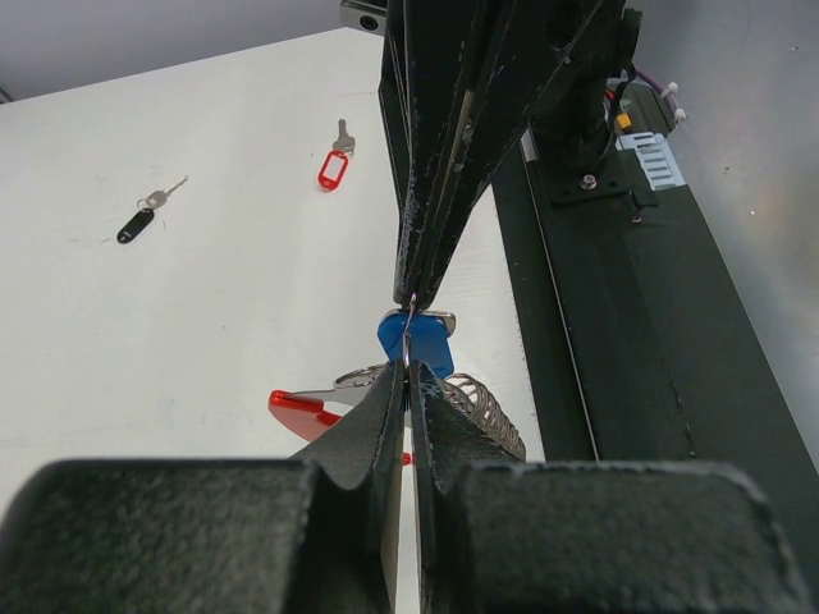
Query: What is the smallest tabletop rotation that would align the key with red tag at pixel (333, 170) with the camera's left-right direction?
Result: 81 degrees
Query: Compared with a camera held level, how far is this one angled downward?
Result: 59 degrees
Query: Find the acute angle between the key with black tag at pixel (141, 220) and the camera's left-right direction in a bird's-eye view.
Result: 59 degrees
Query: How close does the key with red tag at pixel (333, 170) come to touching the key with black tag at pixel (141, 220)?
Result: 0.160 metres
